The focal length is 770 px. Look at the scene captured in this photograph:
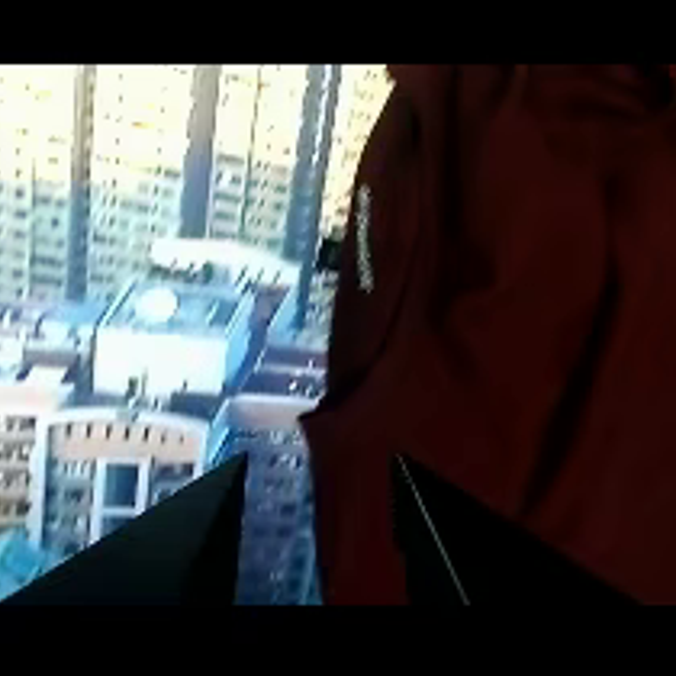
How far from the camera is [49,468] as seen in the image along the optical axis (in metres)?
0.30

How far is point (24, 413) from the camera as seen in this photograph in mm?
286

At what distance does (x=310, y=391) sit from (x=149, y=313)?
0.264 ft

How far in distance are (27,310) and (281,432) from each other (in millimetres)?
119

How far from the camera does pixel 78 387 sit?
0.959 ft

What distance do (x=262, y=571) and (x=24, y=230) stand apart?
0.616ft

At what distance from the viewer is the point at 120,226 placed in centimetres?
28.1

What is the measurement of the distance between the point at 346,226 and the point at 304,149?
36 millimetres

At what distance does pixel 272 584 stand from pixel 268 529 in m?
0.03

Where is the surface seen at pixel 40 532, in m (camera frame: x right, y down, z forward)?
(-0.119, 0.078, 0.304)

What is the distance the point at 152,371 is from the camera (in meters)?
0.30

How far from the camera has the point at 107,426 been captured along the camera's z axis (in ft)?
0.99

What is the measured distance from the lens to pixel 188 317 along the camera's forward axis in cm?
30.4

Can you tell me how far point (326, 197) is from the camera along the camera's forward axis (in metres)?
0.31

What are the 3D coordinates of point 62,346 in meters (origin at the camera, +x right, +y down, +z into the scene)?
(-0.103, 0.003, 0.285)

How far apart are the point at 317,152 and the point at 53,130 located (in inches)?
3.92

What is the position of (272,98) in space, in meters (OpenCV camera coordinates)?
(-0.025, -0.090, 0.290)

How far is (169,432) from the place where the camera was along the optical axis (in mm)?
315
